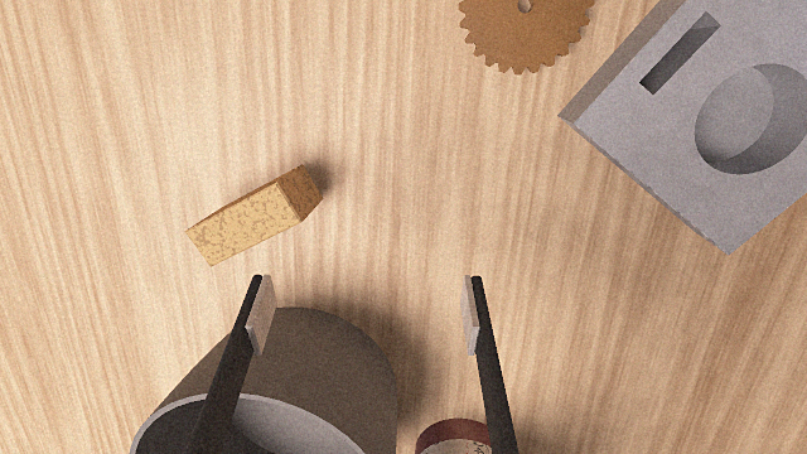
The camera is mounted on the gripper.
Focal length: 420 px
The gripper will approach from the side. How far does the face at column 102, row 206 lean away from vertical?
90°
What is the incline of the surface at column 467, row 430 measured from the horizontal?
90°
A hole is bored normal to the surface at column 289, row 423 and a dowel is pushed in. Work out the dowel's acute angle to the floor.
90°
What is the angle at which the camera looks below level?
68°
